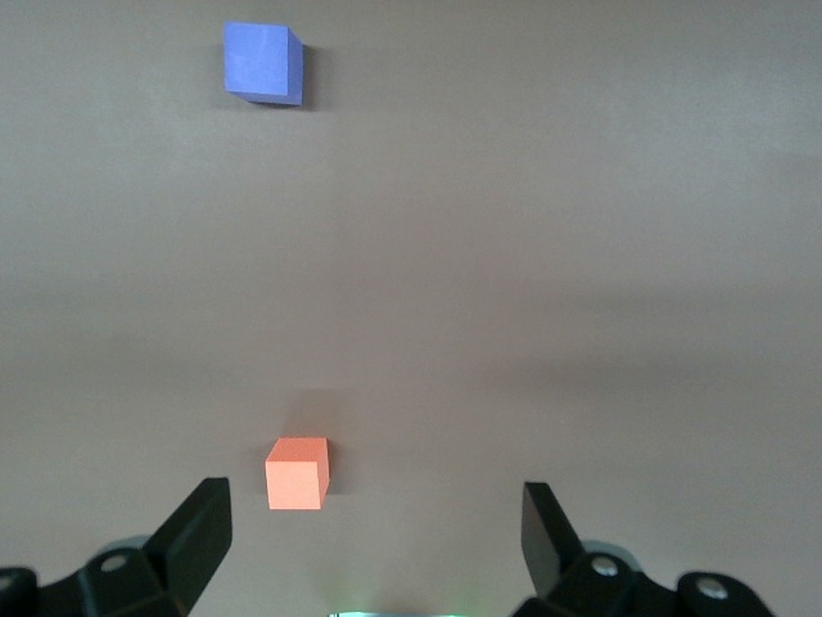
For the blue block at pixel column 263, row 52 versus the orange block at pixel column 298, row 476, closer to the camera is the blue block.
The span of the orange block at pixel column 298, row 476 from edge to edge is 0.072 m.
